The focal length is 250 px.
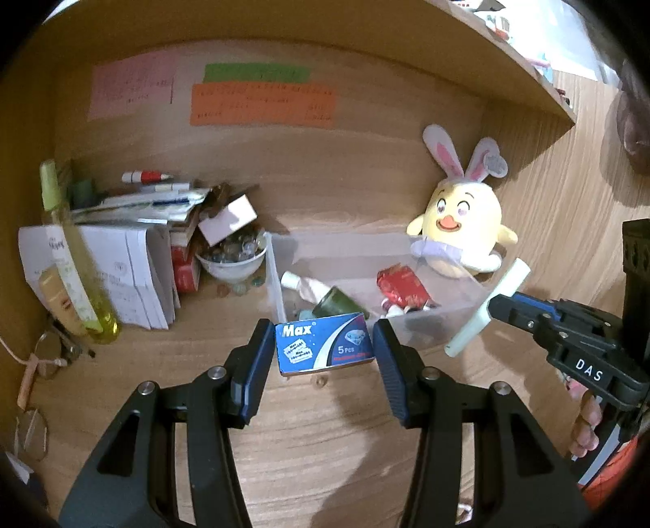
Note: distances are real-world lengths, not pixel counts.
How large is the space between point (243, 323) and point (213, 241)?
110 millimetres

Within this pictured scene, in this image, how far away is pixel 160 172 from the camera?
290 mm

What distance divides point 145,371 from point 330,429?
20.2cm

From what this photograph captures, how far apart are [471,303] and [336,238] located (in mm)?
193

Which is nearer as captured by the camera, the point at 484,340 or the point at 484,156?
the point at 484,340

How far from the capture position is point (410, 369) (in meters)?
0.08

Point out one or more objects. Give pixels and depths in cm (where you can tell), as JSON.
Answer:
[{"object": "tube", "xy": [482, 312], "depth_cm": 16.3}, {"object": "yellow spray bottle", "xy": [77, 276]}, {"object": "clear plastic bin", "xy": [436, 325]}]

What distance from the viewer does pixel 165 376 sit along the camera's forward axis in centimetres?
20.2

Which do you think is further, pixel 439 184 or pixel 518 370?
pixel 439 184

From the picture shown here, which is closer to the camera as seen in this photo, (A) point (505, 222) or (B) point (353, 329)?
(B) point (353, 329)

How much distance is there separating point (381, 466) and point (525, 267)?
0.20 meters

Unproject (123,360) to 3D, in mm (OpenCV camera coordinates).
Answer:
(-229, 112, 198)

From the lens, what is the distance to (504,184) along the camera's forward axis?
14.51 inches

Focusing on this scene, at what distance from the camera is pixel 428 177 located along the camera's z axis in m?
0.44

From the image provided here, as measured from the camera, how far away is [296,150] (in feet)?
1.13

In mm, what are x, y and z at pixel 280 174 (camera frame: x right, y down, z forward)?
(-67, -133, 358)

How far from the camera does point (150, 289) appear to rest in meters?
0.21

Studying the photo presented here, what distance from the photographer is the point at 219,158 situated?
12.36 inches
